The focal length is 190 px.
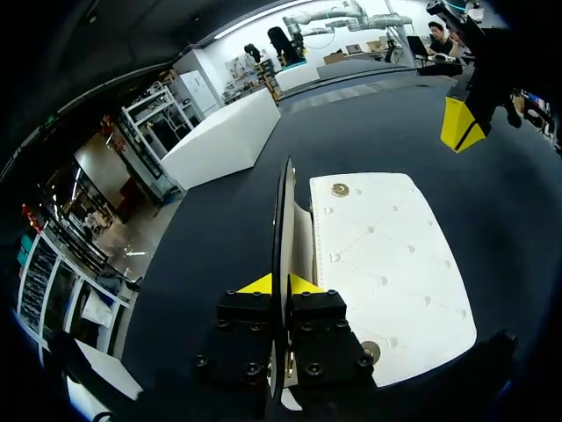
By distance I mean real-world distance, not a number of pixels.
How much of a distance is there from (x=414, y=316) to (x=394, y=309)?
17 mm

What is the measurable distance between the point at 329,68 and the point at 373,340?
2.447 m

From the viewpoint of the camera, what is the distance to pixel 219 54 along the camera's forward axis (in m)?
3.834

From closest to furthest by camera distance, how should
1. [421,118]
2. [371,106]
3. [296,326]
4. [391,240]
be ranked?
1. [296,326]
2. [391,240]
3. [421,118]
4. [371,106]

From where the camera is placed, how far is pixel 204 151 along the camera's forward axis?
18.82 inches

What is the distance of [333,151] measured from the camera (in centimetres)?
38.8

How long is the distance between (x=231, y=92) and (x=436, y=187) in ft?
18.736

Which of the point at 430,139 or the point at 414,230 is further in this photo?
the point at 430,139

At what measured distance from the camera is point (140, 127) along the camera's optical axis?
2305 mm

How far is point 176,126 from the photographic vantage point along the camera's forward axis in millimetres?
3209

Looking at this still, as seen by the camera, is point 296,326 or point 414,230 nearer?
point 296,326

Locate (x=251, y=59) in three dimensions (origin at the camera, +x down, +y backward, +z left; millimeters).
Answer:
(-4298, -3992, 832)

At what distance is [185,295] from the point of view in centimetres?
27.6

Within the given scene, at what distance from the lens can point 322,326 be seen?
0.224ft

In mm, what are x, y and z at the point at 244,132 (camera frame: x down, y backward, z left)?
(-208, -463, 97)

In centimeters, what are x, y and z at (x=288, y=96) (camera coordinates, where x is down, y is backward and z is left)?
(-75.6, -107.7, -5.2)

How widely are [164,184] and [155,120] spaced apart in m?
1.298

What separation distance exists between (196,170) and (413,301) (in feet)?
1.966

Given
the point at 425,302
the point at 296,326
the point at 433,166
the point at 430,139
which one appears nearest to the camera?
the point at 296,326

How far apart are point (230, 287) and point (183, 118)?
167.86 inches

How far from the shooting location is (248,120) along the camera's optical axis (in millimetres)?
485

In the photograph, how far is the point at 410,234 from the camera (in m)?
0.133

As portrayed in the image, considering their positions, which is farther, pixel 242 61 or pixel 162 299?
pixel 242 61
